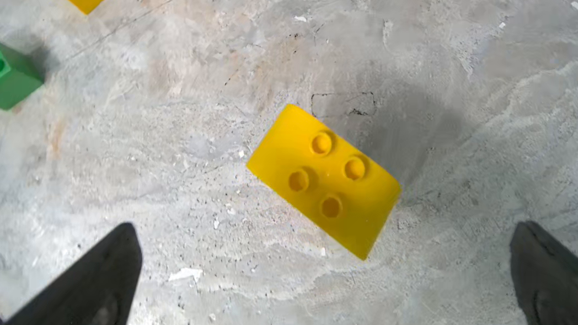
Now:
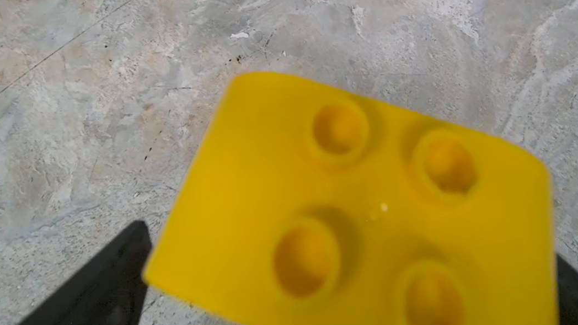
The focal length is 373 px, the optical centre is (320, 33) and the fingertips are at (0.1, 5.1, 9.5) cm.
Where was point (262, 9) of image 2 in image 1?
[321, 3]
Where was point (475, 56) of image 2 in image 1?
[463, 86]
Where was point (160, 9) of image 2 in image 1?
out of view
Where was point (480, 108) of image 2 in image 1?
[450, 125]
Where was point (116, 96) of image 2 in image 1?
[214, 37]
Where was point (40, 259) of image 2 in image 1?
[160, 122]
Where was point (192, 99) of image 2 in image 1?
[260, 54]
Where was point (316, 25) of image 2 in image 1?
[355, 26]
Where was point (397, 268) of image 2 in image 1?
[325, 193]
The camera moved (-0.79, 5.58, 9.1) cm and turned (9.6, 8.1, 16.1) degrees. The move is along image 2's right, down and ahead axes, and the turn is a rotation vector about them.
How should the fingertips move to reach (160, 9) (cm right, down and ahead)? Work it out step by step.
In image 1: out of view, so can't triangulate
Estimated depth ≈ 25.3 cm
Right of the camera = (x - centre x) * depth / focal length = (160 - 320) * 25.3 / 373 = -10.9 cm
Down from the camera = (y - centre y) * depth / focal length = (9 - 33) * 25.3 / 373 = -1.6 cm
From the fingertips = (right, down, depth) - fingertips = (-10.9, -1.6, 25.3) - (0.1, 5.1, 9.5) = (-11.0, -6.7, 15.8) cm
Between the fingers? no
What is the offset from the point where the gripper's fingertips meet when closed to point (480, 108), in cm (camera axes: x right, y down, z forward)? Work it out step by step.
In image 1: (450, 125)
Lens distortion: small
With the camera's turn undone = (450, 125) rotated by (-9.6, -8.1, -16.1) degrees = (427, 155)
Disparity in x = 427 - 480 = -53 px
Pixels from centre = 427 - 320 = 107 px
Depth = (focal length * move right - pixels from centre * move ahead) / disparity = (373 * (-0.79) - 107 * 9.1) / (-53) = (-294.67 - 973.7) / (-53) = -1268.37 / (-53) = 23.9 cm
Right of the camera ≈ 10.2 cm
Down from the camera ≈ 4.6 cm
From the fingertips = (right, down, depth) - fingertips = (10.2, 4.6, 23.9) - (0.1, 5.1, 9.5) = (10.1, -0.5, 14.4) cm
Between the fingers? no
